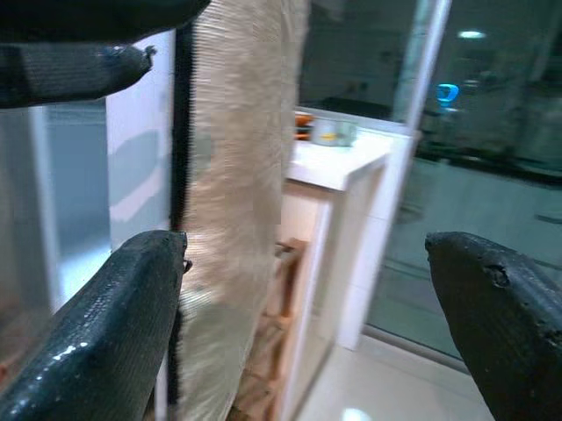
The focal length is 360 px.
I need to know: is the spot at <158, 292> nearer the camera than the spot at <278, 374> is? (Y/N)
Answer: Y
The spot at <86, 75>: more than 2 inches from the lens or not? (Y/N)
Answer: Y
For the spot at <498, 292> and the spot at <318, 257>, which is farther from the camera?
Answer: The spot at <318, 257> sits farther back.
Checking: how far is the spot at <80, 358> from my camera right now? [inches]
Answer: It's about 2.1 inches away.
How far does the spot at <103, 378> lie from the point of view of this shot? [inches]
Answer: Close to 2.2 inches.
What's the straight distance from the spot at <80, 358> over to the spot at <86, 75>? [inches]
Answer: It comes to 3.7 inches.
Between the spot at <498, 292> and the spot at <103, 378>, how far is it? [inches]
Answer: Around 2.9 inches, point to point.
